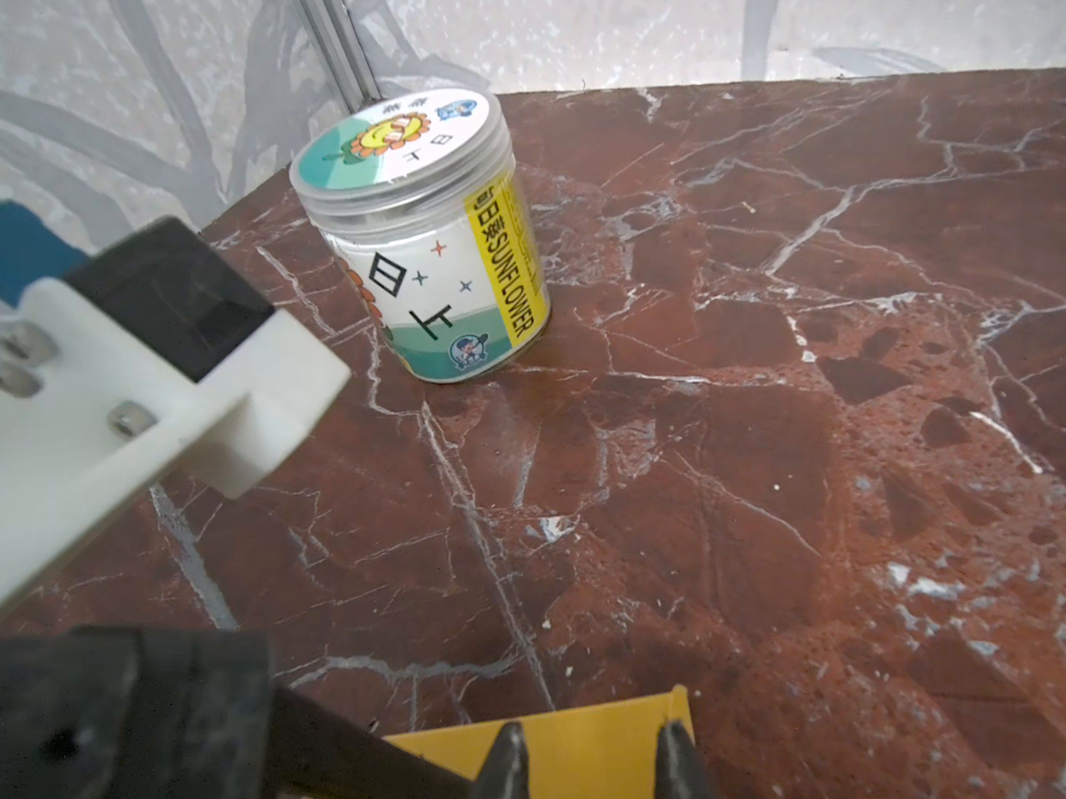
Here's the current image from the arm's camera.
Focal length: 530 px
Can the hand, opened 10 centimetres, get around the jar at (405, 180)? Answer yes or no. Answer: Yes
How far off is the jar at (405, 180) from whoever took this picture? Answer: Around 17.6 centimetres
